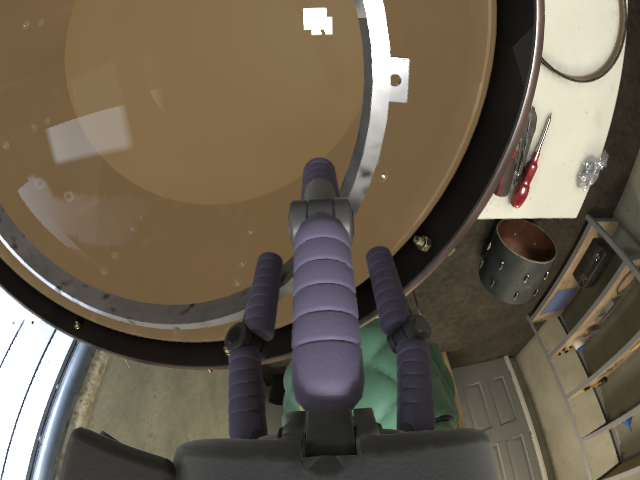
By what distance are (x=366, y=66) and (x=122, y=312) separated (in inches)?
9.76

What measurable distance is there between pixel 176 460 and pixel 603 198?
8.311 ft

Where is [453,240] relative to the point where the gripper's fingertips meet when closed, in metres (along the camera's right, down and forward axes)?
(0.070, -0.003, 0.009)

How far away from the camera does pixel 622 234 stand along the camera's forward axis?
134.3 cm

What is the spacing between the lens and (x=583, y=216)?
57.26 inches

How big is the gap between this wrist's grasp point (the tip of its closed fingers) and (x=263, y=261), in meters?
0.032

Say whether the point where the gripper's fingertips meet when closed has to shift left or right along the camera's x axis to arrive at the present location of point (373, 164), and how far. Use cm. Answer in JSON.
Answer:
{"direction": "right", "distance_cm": 2.2}

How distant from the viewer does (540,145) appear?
0.391 meters

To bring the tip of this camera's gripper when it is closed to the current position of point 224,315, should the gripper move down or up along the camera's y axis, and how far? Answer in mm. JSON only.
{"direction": "down", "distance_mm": 50}

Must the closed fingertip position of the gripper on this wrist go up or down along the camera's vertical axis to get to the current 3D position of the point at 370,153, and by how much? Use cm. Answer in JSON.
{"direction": "up", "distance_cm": 4.0}

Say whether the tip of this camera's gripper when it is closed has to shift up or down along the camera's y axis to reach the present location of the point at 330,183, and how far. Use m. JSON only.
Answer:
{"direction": "up", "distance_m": 0.023}

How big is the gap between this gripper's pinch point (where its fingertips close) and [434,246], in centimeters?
6.8

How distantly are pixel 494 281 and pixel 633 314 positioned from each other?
1.516m

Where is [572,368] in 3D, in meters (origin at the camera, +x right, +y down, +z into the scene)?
(2.466, 1.255, 1.795)

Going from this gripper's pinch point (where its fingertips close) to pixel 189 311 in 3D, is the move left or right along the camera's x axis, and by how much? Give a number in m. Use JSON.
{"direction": "left", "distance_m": 0.104}

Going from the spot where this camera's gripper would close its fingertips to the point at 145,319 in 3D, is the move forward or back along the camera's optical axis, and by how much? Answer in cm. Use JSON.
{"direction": "forward", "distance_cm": 6.4}

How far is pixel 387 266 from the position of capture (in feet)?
0.441

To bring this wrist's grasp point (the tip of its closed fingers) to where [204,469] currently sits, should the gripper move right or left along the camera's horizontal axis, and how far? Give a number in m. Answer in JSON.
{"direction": "left", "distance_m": 0.021}

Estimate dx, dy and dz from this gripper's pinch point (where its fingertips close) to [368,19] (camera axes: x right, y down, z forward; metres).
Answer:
(0.016, -0.083, -0.052)

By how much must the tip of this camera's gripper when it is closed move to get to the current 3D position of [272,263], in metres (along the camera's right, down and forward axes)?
(-0.025, 0.009, 0.008)
